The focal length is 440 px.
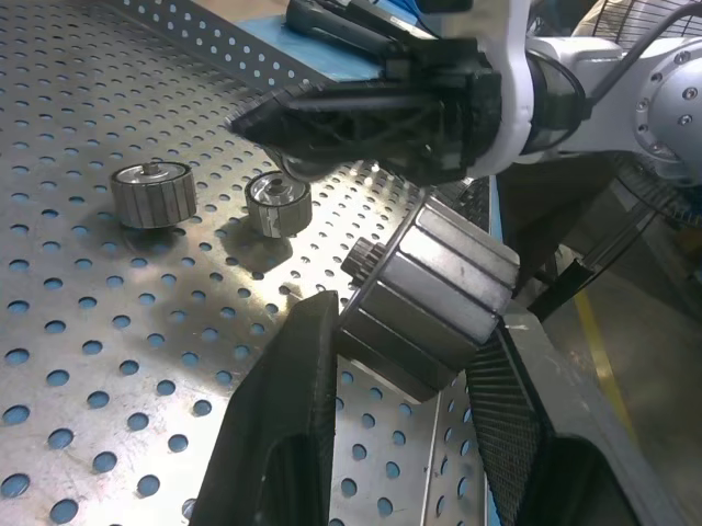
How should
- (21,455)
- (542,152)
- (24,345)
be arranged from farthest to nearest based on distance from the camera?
(542,152) → (24,345) → (21,455)

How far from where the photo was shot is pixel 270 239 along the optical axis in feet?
0.763

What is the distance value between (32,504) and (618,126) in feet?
0.891

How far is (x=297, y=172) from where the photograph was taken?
180 mm

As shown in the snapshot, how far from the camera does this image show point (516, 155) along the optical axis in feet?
0.621

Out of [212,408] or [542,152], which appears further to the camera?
[542,152]

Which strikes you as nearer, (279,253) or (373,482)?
(373,482)

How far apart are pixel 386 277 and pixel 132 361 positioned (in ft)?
0.381

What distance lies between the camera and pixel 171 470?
13.2 centimetres

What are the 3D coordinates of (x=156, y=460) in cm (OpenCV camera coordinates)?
(-6.0, 6.0, 13.2)

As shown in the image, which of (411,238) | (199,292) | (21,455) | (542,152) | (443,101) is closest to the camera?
(411,238)

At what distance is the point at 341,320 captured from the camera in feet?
0.270

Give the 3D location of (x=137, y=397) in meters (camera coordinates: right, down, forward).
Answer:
(-0.071, 0.044, 0.143)

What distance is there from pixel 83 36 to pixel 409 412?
1.123ft

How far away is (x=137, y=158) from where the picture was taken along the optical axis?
23.5 centimetres

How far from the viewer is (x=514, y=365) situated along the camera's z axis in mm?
69

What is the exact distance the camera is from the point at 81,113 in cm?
24.3

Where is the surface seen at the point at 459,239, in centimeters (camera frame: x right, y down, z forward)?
(2.0, -0.5, 8.0)

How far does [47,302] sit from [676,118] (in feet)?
0.916

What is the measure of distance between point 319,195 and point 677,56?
0.198 meters

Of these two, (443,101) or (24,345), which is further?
(443,101)

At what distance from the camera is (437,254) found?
7.8 centimetres

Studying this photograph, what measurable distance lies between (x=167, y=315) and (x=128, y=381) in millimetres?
32
